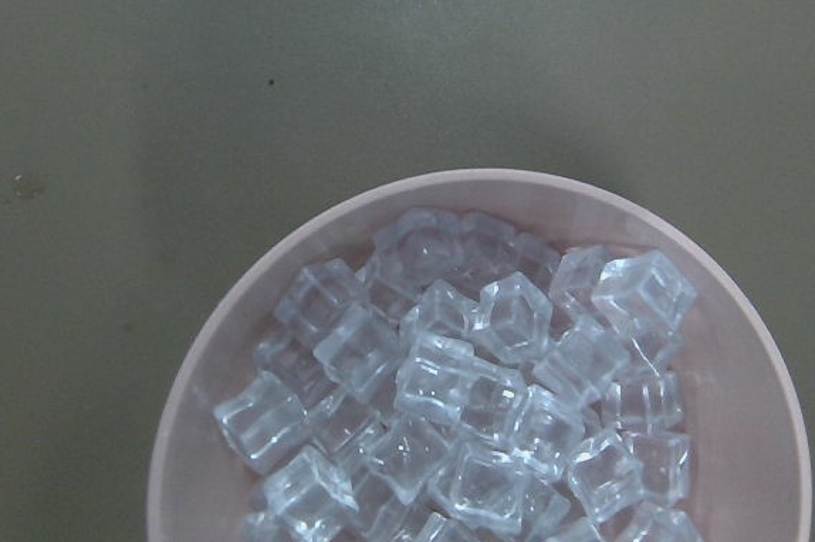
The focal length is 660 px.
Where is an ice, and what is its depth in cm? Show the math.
Location: (260, 420)
Edges: (240, 395), (288, 450)
Span in the image = sqrt((288 - 240)**2 + (450 - 395)**2) = 73 px
Physical span ~ 2.6 cm
Distance = focal length * physical span / span in the image = 660 * 2.6 / 73 = 23.5 cm
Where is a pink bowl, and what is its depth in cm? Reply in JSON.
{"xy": [750, 505], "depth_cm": 22.4}
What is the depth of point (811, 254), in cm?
30.7
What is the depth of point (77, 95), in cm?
28.5
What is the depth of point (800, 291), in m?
0.306
